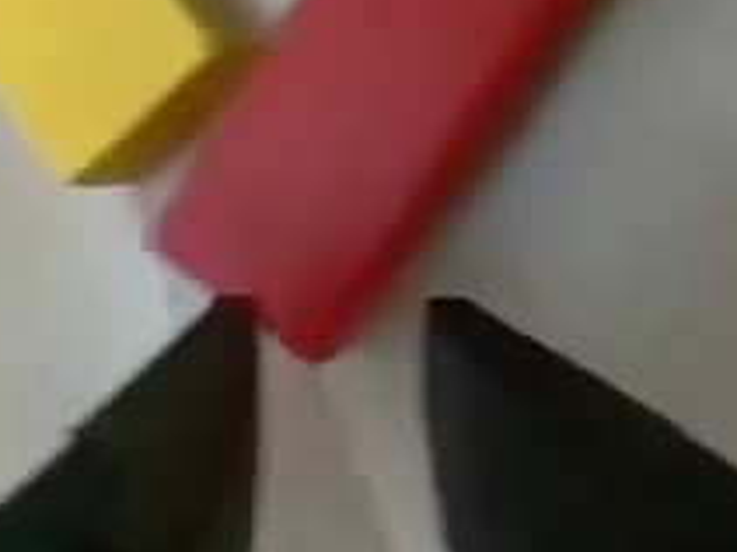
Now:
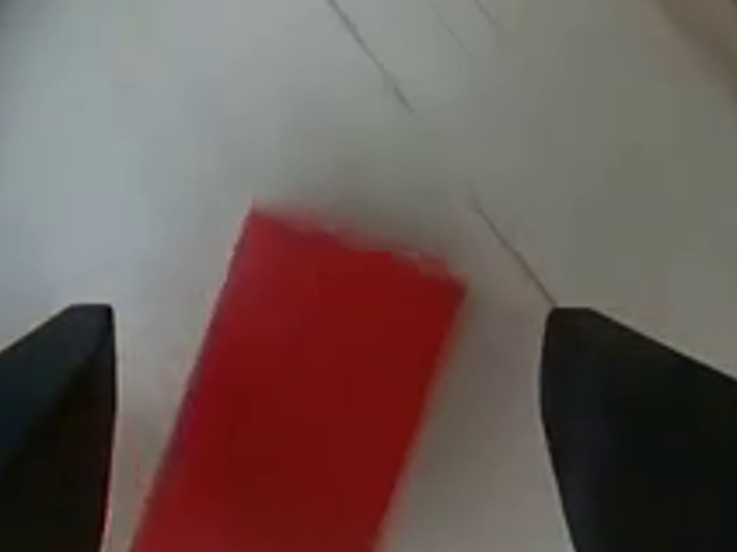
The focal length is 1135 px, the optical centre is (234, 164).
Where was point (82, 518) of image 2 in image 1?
on the gripper
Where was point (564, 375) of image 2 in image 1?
on the gripper
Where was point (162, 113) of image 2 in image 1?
out of view
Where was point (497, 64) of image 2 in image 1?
out of view
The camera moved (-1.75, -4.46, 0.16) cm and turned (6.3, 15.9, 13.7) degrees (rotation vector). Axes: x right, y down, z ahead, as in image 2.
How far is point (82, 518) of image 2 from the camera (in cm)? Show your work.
Same point in image 1: it moves with the camera, so can't triangulate
Depth ≈ 8.9 cm
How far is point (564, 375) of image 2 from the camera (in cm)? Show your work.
Same point in image 1: it moves with the camera, so can't triangulate
Depth ≈ 10.1 cm
